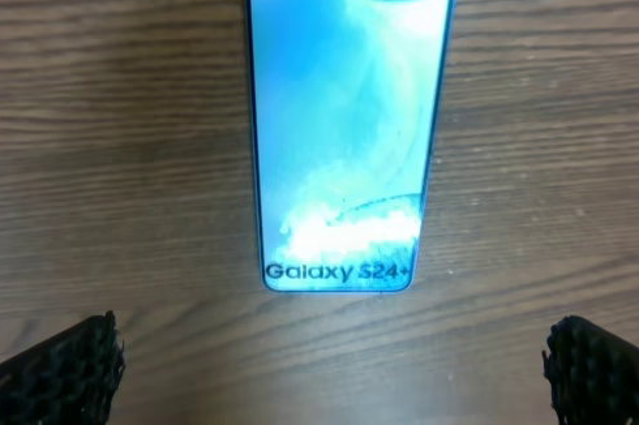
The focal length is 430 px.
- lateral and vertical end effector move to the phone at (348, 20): right by 0.011 m, then up by 0.060 m
